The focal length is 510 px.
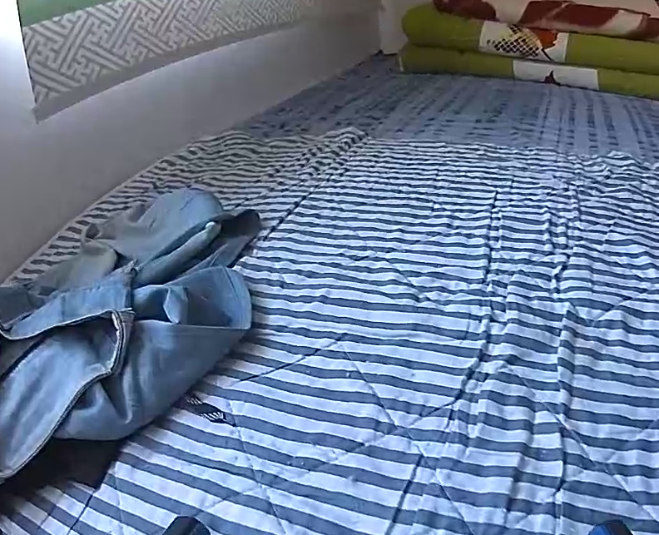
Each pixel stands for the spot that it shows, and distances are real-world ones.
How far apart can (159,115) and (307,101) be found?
17.20 inches

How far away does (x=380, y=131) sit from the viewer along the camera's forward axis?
3.105ft

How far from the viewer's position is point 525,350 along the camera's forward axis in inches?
14.97

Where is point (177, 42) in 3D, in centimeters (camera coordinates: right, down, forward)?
(-31.0, -46.6, 93.8)

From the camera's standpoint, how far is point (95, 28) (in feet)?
2.459

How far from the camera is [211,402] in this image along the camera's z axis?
1.277 ft

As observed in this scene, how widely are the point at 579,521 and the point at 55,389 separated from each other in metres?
0.386

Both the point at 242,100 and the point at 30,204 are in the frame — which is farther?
the point at 242,100

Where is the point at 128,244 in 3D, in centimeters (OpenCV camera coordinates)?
(-26.4, -4.0, 64.2)

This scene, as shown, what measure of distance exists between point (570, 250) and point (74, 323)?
48.4 centimetres

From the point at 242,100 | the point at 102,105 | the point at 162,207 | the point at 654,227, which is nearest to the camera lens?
the point at 654,227

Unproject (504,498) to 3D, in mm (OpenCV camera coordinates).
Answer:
(104, 136, 269)

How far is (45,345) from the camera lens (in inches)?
15.13

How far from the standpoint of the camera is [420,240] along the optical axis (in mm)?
560

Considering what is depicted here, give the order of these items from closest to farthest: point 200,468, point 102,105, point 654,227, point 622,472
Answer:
point 622,472 → point 200,468 → point 654,227 → point 102,105

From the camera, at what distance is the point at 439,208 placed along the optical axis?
620mm

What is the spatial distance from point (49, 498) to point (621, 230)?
2.054 ft

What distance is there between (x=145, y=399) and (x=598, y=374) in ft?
1.147

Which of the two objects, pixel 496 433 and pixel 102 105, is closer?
pixel 496 433

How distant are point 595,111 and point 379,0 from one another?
1.018 meters

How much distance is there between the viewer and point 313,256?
0.561m

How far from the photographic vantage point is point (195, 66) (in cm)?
102.2

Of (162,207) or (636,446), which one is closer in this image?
(636,446)
